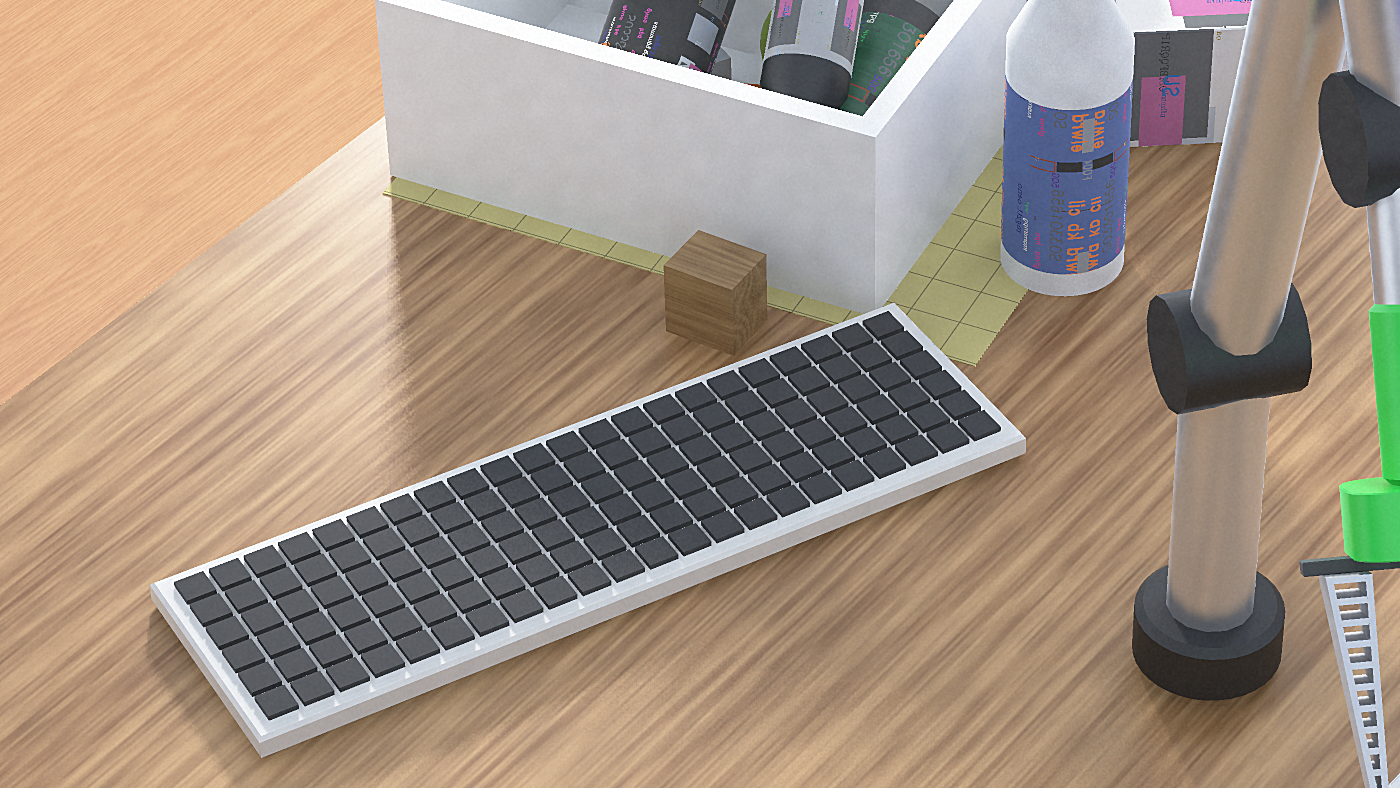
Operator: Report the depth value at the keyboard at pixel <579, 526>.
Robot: 2.16m
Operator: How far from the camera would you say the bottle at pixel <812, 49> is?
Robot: 2.29m
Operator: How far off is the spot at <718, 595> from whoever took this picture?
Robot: 2.14m
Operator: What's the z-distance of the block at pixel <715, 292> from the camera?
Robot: 2.26m
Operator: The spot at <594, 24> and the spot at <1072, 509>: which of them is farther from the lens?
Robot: the spot at <594, 24>
